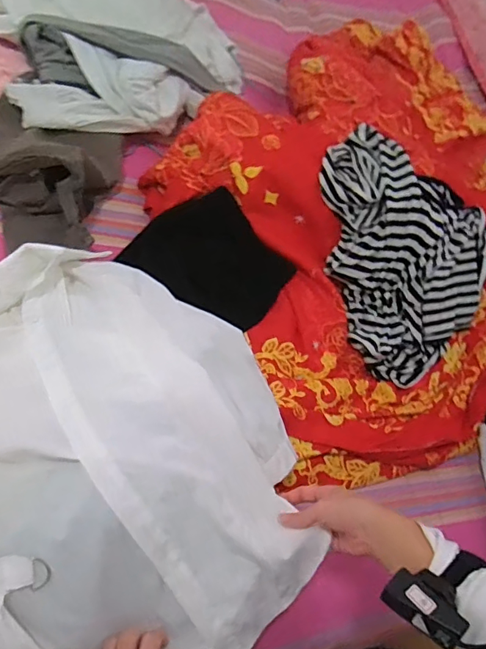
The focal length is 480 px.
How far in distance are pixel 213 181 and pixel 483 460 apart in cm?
74.5

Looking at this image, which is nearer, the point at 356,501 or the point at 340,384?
the point at 356,501

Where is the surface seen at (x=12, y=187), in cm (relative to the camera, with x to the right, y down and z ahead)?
(-34.7, -20.2, 74.6)

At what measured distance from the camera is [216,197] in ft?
2.79

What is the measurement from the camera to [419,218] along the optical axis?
2.973 feet

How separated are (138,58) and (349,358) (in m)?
0.67

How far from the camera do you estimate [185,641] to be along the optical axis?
1.676 ft

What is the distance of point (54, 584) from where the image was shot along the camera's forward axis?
463 mm

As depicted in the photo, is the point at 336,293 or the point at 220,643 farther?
the point at 336,293

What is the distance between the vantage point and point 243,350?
654 millimetres

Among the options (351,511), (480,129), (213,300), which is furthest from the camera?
(480,129)

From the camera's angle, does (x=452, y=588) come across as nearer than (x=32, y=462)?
Yes

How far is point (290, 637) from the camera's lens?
0.67 m

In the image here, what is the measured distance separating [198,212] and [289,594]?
608 millimetres

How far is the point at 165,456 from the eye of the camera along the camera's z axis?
0.52 meters

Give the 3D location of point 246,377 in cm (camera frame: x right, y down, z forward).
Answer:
(0.6, 7.4, 63.9)

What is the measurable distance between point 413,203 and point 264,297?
12.72 inches

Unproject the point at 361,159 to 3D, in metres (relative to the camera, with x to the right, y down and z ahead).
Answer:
(0.216, -0.296, 0.915)

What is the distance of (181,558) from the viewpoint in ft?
1.68

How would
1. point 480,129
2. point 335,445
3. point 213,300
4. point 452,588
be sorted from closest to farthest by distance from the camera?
point 452,588
point 335,445
point 213,300
point 480,129

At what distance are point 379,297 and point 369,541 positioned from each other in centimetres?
53.9

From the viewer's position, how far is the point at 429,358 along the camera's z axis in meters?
0.91

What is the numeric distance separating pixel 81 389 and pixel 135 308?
0.410 feet
